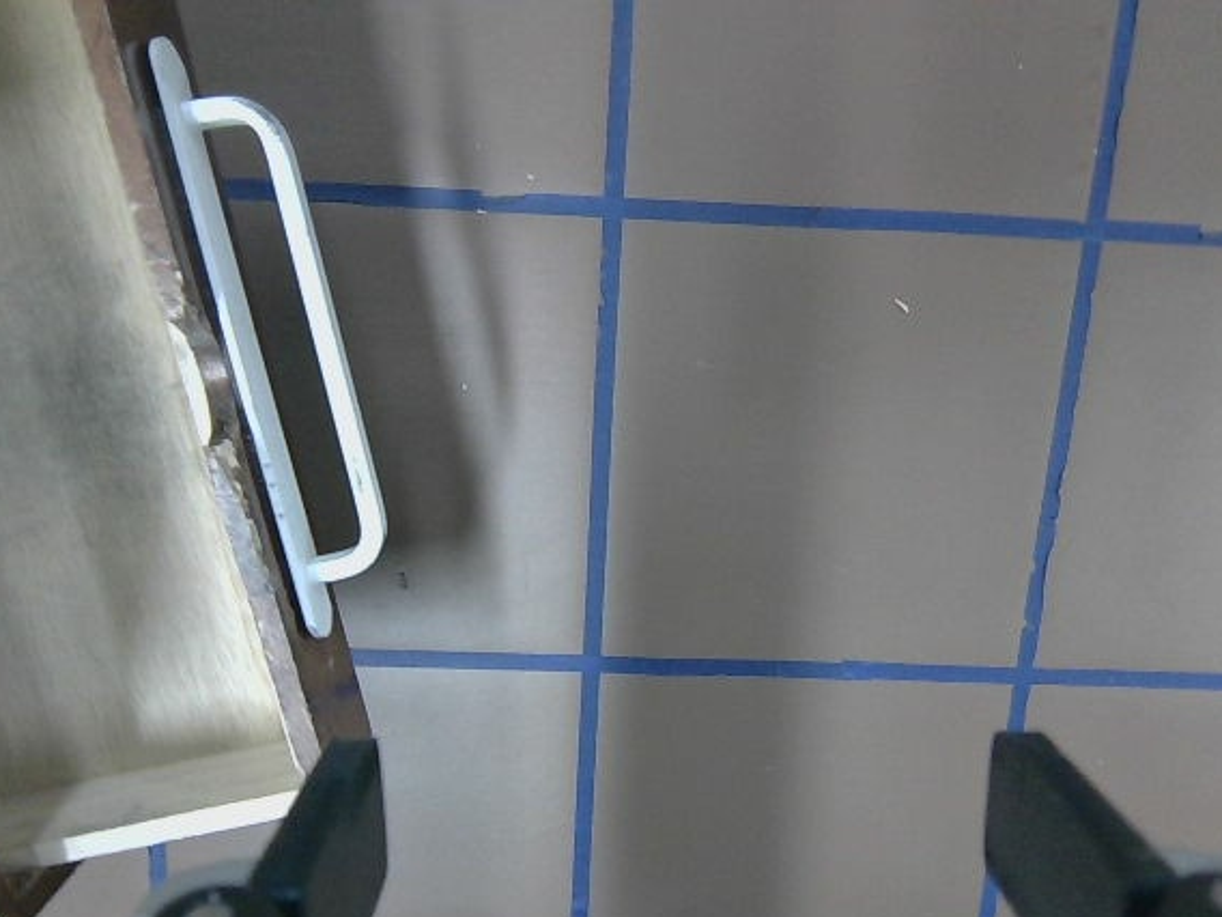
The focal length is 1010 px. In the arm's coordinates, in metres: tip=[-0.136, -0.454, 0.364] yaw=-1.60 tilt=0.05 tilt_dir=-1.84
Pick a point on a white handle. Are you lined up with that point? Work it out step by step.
White handle: pixel (190, 117)
Spot straight below the gripper: (614, 435)
Offset right in the image ≈ -0.140 m
Offset up in the image ≈ 0.129 m
Image right, in the arm's axes = (cos(yaw), sin(yaw)) = (cos(-1.60), sin(-1.60)) = (-0.029, -1.000)
Image up, in the arm's axes = (-sin(yaw), cos(yaw)) = (1.000, -0.029)
Move = offset right · image right + offset up · image up = -0.140 · (-0.029, -1.000) + 0.129 · (1.000, -0.029) = (0.133, 0.136) m
Goal = tip + move = (-0.136, -0.454) + (0.133, 0.136) = (-0.003, -0.318) m
Distance to move = √(0.133² + 0.136²) = 0.190 m
Lined up (within 0.02 m)? 0.190 ≥ 0.02, so no
